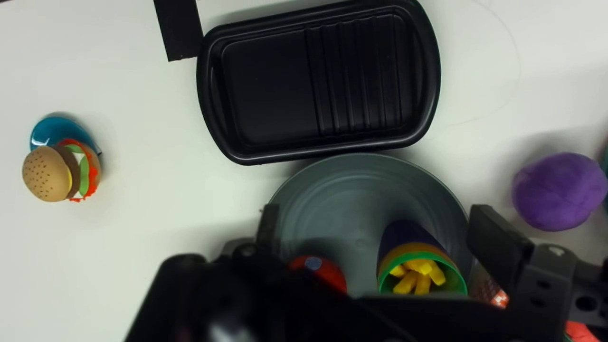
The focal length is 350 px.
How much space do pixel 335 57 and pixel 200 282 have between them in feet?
1.076

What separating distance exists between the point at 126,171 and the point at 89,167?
0.148 feet

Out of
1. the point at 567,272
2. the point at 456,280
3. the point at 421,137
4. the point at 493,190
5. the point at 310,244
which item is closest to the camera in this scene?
the point at 567,272

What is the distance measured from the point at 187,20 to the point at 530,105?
388 mm

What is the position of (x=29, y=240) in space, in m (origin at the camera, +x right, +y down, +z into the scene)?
(-0.414, 0.103, 0.525)

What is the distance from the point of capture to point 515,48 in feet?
1.168

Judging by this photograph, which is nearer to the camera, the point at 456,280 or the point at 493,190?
the point at 456,280

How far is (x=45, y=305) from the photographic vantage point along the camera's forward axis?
56.0cm

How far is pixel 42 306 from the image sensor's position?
0.562 meters

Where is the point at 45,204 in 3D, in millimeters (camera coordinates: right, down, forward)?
(-372, 47, 501)

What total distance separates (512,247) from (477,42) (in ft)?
0.986

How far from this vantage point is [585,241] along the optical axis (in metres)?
0.406

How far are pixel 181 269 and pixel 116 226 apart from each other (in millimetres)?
457

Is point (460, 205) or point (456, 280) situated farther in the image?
point (460, 205)

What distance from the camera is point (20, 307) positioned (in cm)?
57.0

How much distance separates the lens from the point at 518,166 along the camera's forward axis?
0.391 meters

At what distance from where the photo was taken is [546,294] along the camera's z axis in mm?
88

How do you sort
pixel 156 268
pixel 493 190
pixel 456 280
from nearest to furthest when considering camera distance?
pixel 456 280 < pixel 493 190 < pixel 156 268

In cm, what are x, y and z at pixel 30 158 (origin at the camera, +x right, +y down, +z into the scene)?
(-31.8, -1.5, 40.4)

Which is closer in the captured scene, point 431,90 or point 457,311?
point 457,311

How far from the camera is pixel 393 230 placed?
0.398 meters

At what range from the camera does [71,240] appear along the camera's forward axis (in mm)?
513

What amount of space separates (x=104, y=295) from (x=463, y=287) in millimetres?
511
